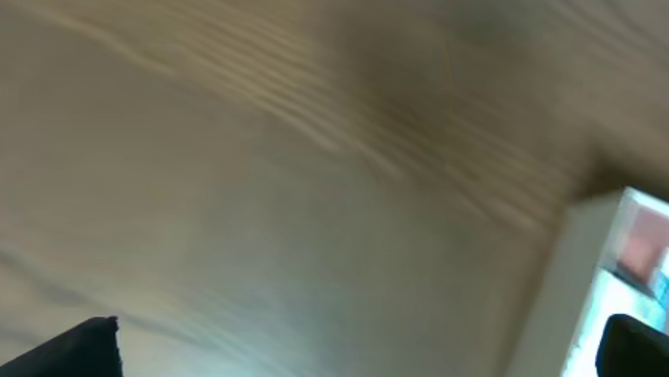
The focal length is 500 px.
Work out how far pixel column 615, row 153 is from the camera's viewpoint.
~425 mm
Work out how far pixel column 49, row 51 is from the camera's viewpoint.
~429 mm
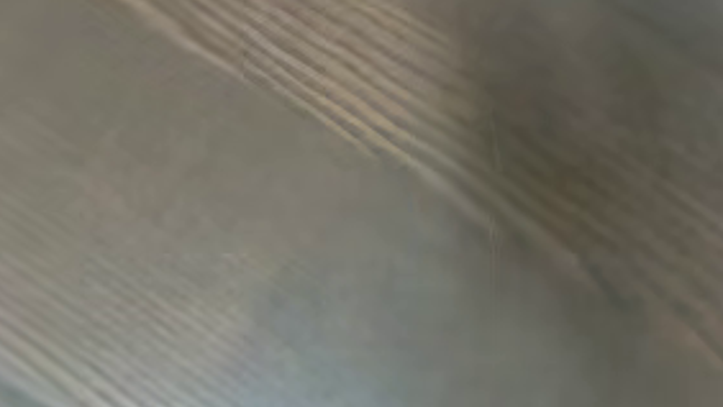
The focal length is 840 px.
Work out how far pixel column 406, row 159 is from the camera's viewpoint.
~436 mm
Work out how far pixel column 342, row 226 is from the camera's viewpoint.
~428 mm
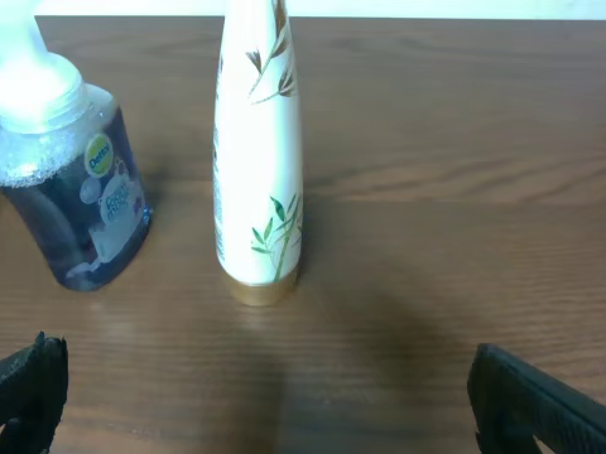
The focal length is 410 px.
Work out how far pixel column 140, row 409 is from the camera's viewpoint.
~201 mm
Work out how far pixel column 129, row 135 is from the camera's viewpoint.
~350 mm
